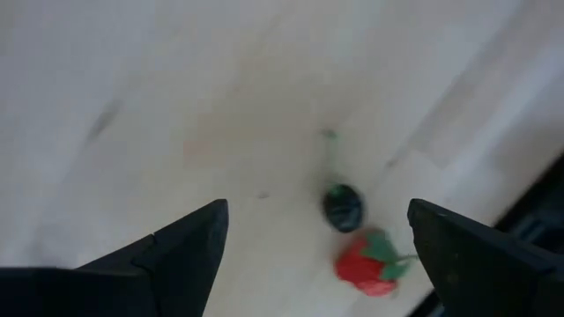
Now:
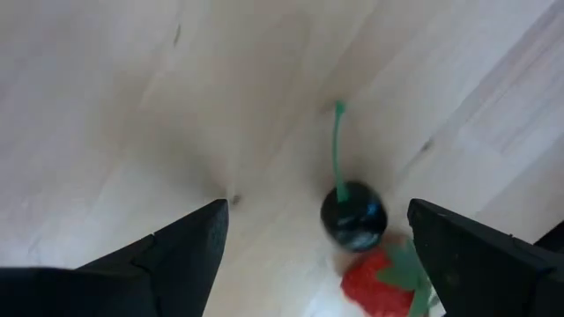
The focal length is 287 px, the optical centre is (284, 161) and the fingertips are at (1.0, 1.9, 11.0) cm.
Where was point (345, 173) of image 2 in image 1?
[336, 179]
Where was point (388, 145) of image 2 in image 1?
[364, 161]
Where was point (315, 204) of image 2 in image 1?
[315, 202]
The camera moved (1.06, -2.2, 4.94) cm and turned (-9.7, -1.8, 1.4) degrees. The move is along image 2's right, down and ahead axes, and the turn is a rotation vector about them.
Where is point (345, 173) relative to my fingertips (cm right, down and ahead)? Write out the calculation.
Same point in image 1: (336, 179)
Lens distortion: small
With the camera's turn undone = (336, 179) rotated by (9.7, 1.8, -1.4) degrees = (345, 129)
Disparity in y = 129 − 173 = -44 px
Pixels from centre = 129 − 161 = -32 px
Depth = (focal length × move down − pixels from centre × move ahead) ÷ disparity = (287 × (-2.2) − (-32) × 4.94) ÷ (-44) = (-631.4 − (-158.08)) ÷ (-44) = -473.32 ÷ (-44) = 10.8 cm
Right of the camera = (x − centre x) × depth ÷ focal length = (345 − 284) × 10.8 ÷ 287 = 2.3 cm
Down from the camera = (y − centre y) × depth ÷ focal length = (173 − 161) × 10.8 ÷ 287 = 0.5 cm
Offset = (right, down, depth) − fingertips = (2.3, 0.5, 10.8) − (1.0, 1.9, 11.0) = (1.3, -1.4, -0.2) cm
Between the fingers? maybe
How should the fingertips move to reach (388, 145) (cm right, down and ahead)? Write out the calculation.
Same point in image 1: (364, 161)
Lens distortion: small
With the camera's turn undone = (364, 161) rotated by (9.7, 1.8, -1.4) degrees = (374, 110)
Disparity in y = 110 − 145 = -35 px
Pixels from centre = 110 − 161 = -51 px
Depth = (focal length × move down − pixels from centre × move ahead) ÷ disparity = (287 × (-2.2) − (-51) × 4.94) ÷ (-35) = (-631.4 − (-251.94)) ÷ (-35) = -379.46 ÷ (-35) = 10.8 cm
Right of the camera = (x − centre x) × depth ÷ focal length = (388 − 284) × 10.8 ÷ 287 = 3.9 cm
Down from the camera = (y − centre y) × depth ÷ focal length = (145 − 161) × 10.8 ÷ 287 = -0.6 cm
Offset = (right, down, depth) − fingertips = (3.9, -0.6, 10.8) − (1.0, 1.9, 11.0) = (2.9, -2.5, -0.2) cm
Between the fingers? no
